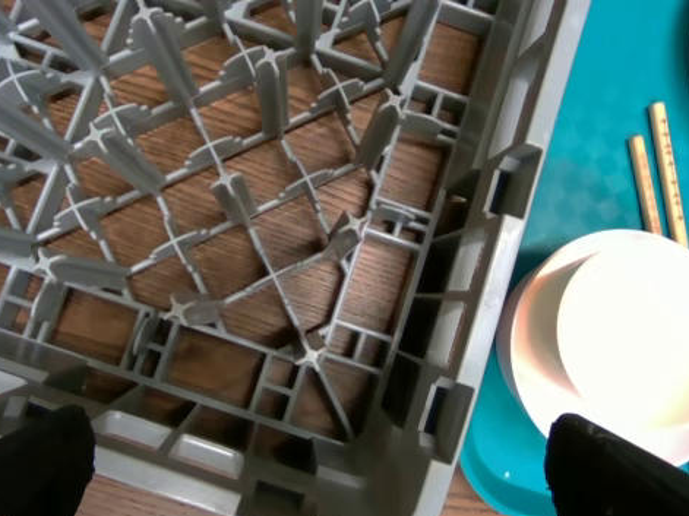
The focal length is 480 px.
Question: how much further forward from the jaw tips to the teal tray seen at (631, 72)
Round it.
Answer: The remaining forward travel before the fingers are even with the teal tray seen at (631, 72) is 24 centimetres.

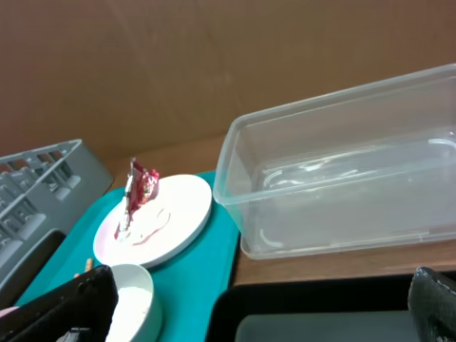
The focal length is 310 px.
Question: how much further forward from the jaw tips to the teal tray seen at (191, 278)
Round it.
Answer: The remaining forward travel before the fingers are even with the teal tray seen at (191, 278) is 21 centimetres.

